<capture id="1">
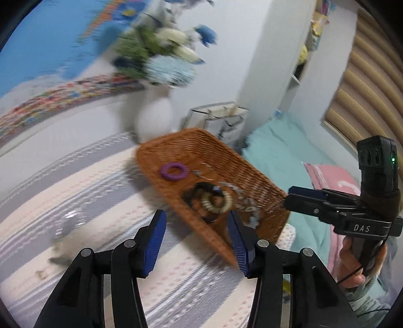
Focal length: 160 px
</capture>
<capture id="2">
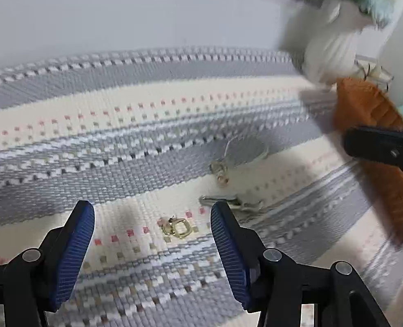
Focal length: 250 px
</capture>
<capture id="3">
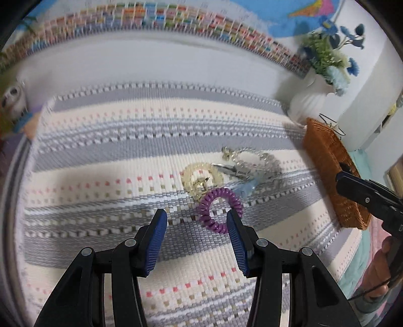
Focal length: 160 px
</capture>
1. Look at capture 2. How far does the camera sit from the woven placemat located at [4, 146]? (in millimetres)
About 176 mm.
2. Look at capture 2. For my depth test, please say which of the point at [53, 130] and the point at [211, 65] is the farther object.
The point at [211, 65].
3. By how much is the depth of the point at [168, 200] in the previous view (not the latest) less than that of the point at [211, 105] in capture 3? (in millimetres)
73 mm.
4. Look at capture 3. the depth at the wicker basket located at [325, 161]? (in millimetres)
About 249 mm.
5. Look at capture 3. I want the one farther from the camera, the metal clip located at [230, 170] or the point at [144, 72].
The point at [144, 72].
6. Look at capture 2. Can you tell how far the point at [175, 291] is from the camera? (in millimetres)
About 169 mm.
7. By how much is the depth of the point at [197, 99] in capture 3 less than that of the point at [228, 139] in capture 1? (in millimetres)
442 mm.
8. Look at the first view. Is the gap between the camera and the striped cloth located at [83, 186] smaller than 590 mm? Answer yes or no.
Yes.
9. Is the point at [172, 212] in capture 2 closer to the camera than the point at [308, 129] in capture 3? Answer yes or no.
Yes.
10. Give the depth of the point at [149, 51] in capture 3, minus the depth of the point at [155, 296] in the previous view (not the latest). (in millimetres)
53 mm.
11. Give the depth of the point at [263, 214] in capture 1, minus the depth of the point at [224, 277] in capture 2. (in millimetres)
113 mm.
